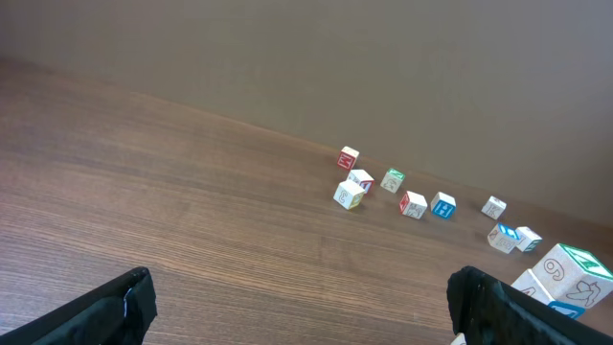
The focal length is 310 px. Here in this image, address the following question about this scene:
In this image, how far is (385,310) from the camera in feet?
1.056

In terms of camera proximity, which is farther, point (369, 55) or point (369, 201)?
point (369, 55)

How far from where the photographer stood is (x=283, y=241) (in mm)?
361

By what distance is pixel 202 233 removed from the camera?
0.333m

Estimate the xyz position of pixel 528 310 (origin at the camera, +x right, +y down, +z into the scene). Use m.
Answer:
(0.047, 0.030, 0.066)

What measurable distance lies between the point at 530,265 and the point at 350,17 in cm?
49.6

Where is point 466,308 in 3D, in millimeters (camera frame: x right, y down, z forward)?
(46, 39, 89)

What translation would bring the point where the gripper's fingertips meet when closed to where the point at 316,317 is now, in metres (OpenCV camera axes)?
(0.009, 0.100, 0.193)

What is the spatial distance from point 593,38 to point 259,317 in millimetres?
694

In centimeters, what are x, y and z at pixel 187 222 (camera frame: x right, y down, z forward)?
(-13.2, 5.4, 33.9)

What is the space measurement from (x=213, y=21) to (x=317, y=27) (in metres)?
0.178

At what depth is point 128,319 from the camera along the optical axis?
8.2cm

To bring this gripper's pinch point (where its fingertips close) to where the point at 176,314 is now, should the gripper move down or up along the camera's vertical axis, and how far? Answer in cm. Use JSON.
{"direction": "down", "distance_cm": 8.1}

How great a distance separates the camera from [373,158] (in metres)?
0.658

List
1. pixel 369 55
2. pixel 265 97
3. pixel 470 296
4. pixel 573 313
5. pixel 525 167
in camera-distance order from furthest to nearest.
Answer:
pixel 525 167 > pixel 265 97 > pixel 369 55 > pixel 573 313 > pixel 470 296

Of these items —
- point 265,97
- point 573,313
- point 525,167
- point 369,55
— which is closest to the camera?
point 573,313

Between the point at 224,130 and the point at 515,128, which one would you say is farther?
the point at 515,128

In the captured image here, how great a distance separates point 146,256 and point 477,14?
599 millimetres

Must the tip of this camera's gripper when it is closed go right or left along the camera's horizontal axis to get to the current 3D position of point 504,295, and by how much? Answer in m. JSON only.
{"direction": "right", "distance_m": 0.048}

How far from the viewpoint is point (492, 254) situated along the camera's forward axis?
18.89 inches

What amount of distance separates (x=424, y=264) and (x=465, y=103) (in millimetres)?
351

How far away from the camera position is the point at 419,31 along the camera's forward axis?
0.530 metres

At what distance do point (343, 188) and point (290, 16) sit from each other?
30.4cm

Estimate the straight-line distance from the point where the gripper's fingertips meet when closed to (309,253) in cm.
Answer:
27.0

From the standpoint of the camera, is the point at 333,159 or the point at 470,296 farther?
the point at 333,159

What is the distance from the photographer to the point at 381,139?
2.087ft

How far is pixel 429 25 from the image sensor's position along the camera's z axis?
52.5 cm
